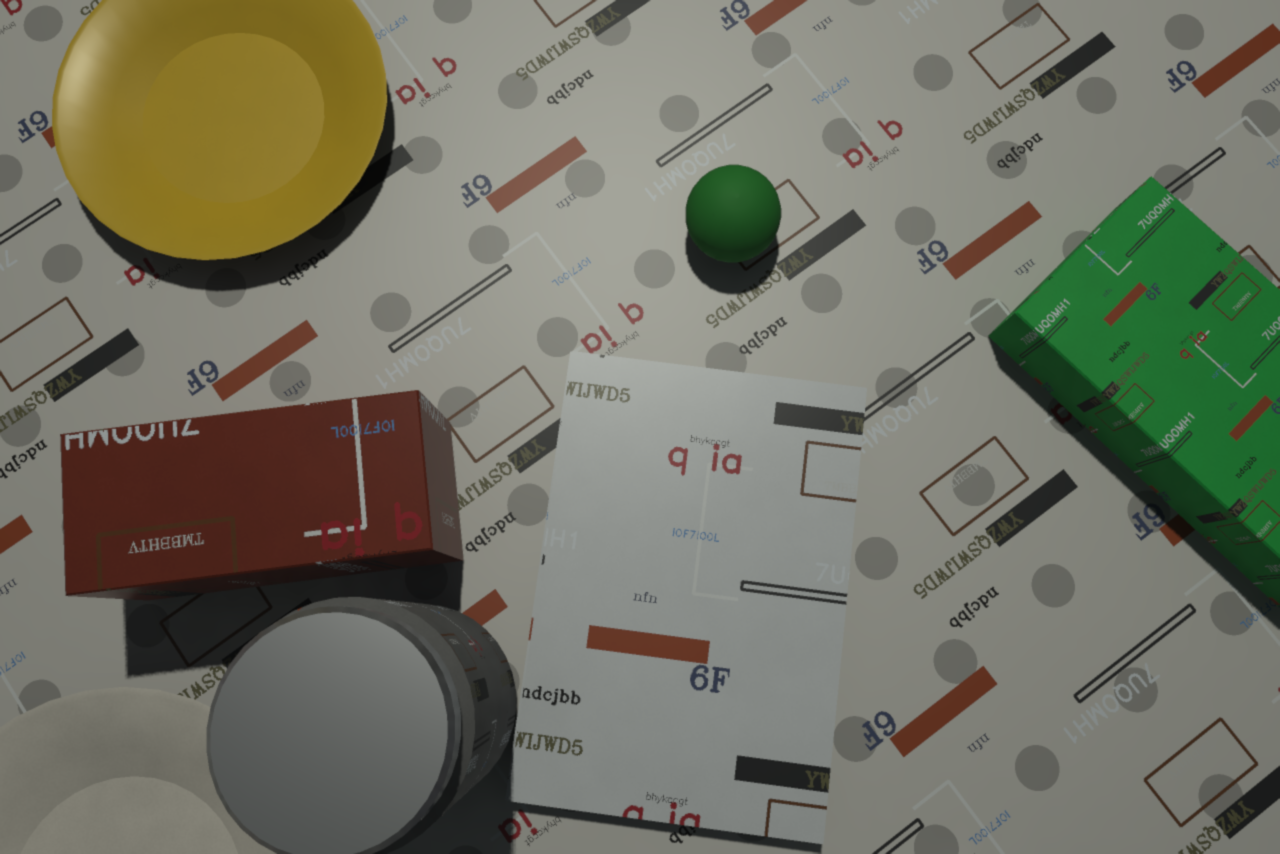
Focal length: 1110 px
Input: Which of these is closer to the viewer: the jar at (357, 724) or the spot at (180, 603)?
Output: the jar at (357, 724)
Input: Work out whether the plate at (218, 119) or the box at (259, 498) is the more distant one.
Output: the plate
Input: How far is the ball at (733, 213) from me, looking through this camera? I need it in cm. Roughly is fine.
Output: 47 cm
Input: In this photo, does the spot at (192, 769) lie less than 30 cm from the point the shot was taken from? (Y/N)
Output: N
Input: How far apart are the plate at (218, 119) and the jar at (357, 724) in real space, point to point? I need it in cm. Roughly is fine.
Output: 32 cm
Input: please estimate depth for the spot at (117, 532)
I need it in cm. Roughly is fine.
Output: 42 cm
